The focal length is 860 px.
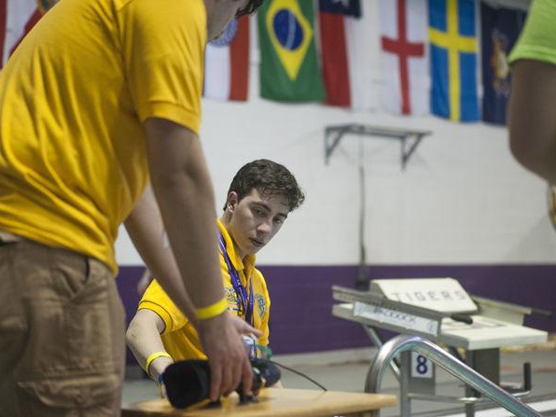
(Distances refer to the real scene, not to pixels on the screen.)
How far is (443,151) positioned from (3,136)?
8.26 m

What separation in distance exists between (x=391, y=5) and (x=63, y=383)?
799cm

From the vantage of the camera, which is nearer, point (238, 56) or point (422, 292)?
point (422, 292)

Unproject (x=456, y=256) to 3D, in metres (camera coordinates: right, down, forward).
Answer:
(1.98, 0.53, 9.46)

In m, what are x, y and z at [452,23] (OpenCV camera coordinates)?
(1.91, -2.02, 9.32)

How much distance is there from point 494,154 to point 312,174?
270 centimetres

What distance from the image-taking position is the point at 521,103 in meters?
1.20

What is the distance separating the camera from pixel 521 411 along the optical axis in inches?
101

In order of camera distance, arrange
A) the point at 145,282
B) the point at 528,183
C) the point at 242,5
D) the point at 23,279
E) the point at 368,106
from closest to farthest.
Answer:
the point at 23,279
the point at 242,5
the point at 145,282
the point at 368,106
the point at 528,183

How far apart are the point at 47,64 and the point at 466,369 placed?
162 cm

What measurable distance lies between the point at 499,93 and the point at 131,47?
888cm

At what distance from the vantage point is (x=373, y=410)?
1.64m

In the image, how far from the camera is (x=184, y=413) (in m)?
1.49

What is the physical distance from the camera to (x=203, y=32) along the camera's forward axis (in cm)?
145

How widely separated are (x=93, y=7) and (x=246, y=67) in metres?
6.40

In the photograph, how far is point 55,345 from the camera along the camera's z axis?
136 cm

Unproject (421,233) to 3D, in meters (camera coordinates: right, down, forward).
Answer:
(1.53, 0.27, 9.15)

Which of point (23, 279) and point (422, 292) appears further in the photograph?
point (422, 292)

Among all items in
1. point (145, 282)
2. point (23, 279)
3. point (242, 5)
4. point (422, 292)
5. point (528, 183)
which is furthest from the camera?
point (528, 183)

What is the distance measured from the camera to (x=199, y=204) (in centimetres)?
141

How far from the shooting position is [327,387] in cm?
652

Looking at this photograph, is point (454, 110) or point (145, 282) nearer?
point (145, 282)

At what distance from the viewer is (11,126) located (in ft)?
4.74
